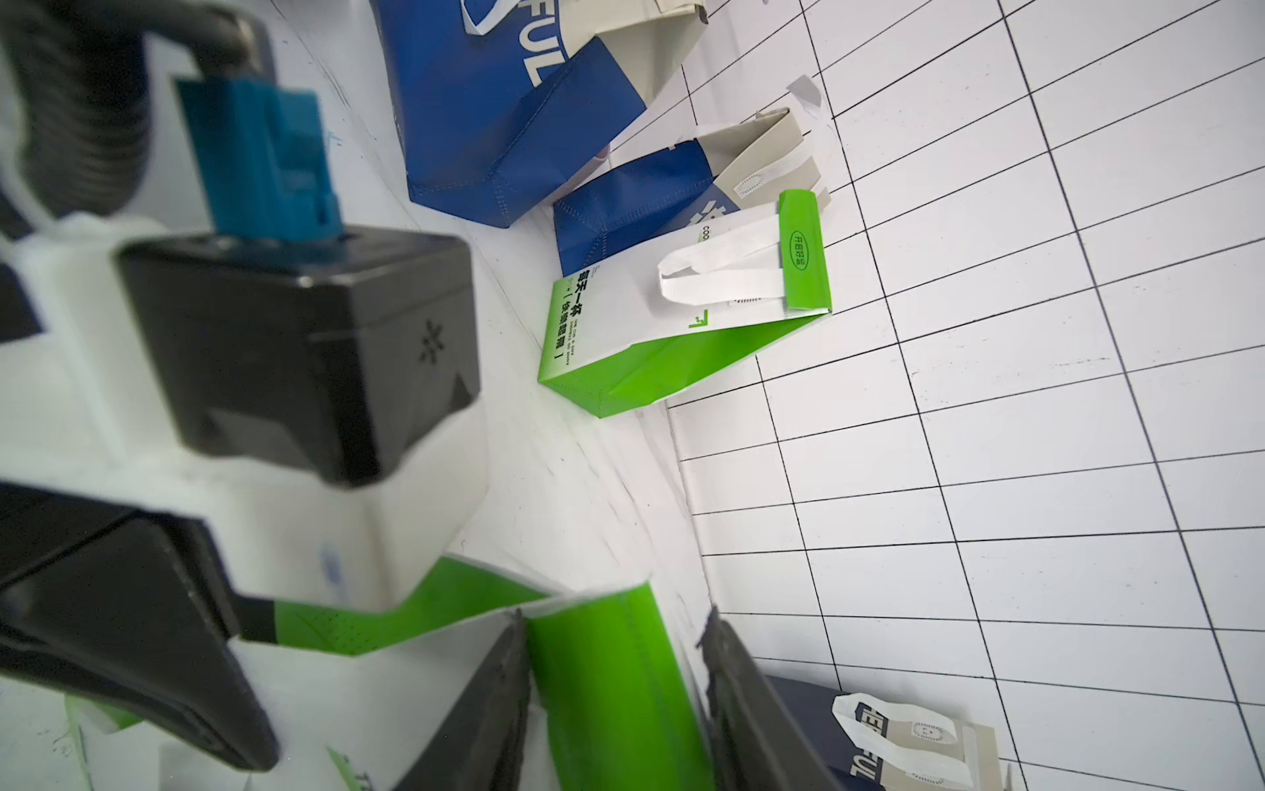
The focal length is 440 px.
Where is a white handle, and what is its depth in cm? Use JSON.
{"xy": [718, 284], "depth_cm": 34.9}
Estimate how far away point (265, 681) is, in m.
0.12
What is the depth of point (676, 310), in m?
0.37
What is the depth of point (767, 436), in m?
0.60
